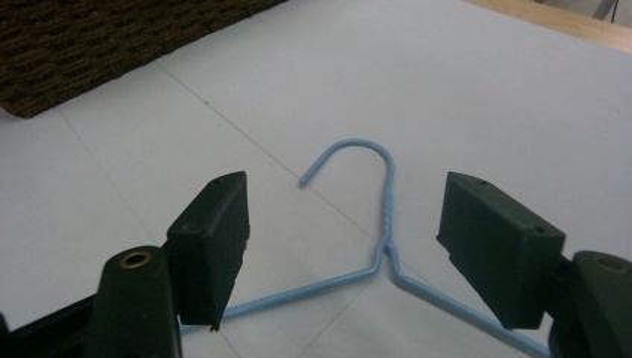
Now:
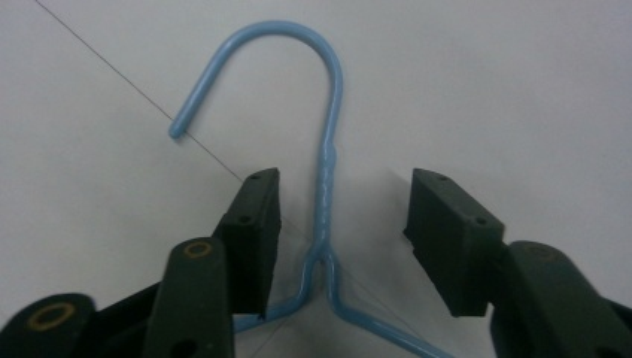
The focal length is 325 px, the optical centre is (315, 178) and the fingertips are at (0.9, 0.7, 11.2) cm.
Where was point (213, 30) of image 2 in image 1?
[325, 141]
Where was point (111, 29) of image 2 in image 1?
[272, 139]
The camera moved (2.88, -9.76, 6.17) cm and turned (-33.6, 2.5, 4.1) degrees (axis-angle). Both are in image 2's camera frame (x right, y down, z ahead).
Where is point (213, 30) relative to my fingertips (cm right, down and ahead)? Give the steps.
Match in image 1: (325, 141)
Lens distortion: small
With the camera's turn undone = (325, 141) rotated by (33.6, -2.5, -4.1) degrees = (299, -96)
Parallax in y = -96 - 30 = -126 px
Pixels from centre = -96 - 178 = -274 px
Depth = (focal length * move down - pixels from centre * move ahead) / parallax = (325 * (-9.76) - (-274) * 6.17) / (-126) = (-3172 - (-1690.58)) / (-126) = -1481.42 / (-126) = 11.8 cm
Right of the camera = (x - centre x) * depth / focal length = (213 - 315) * 11.8 / 325 = -3.7 cm
Down from the camera = (y - centre y) * depth / focal length = (30 - 178) * 11.8 / 325 = -5.4 cm
From the fingertips = (right, down, depth) - fingertips = (-3.7, -5.4, 11.8) - (0.9, 0.7, 11.2) = (-4.6, -6.1, 0.6) cm
If I closed now, would that point be between the fingertips? no
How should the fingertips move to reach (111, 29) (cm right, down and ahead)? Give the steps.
Match in image 1: (272, 139)
Lens distortion: small
With the camera's turn undone = (272, 139) rotated by (33.6, -2.5, -4.1) degrees = (230, -95)
Parallax in y = -95 - 29 = -124 px
Pixels from centre = -95 - 178 = -273 px
Depth = (focal length * move down - pixels from centre * move ahead) / parallax = (325 * (-9.76) - (-273) * 6.17) / (-124) = (-3172 - (-1684.41)) / (-124) = -1487.59 / (-124) = 12.0 cm
Right of the camera = (x - centre x) * depth / focal length = (111 - 315) * 12.0 / 325 = -7.5 cm
Down from the camera = (y - centre y) * depth / focal length = (29 - 178) * 12.0 / 325 = -5.5 cm
From the fingertips = (right, down, depth) - fingertips = (-7.5, -5.5, 12.0) - (0.9, 0.7, 11.2) = (-8.4, -6.2, 0.8) cm
If I closed now, would that point be between the fingertips? no
